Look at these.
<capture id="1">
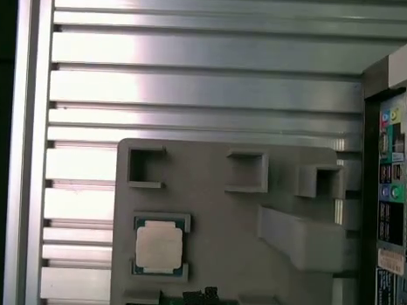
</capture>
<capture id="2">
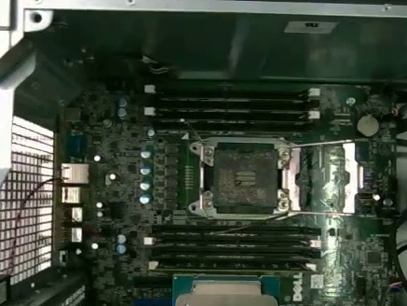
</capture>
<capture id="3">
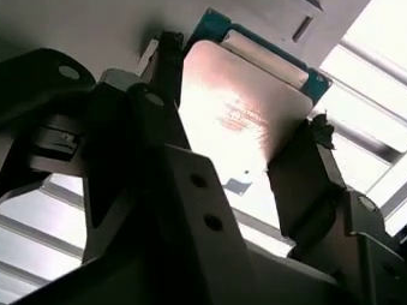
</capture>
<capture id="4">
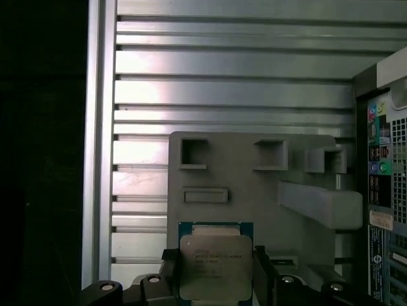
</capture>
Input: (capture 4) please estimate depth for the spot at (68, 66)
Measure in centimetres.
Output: 117.4
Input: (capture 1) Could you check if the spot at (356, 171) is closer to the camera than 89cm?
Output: Yes
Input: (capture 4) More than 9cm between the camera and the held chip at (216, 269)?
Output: Yes
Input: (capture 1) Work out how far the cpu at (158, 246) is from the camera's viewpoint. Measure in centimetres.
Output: 32.0
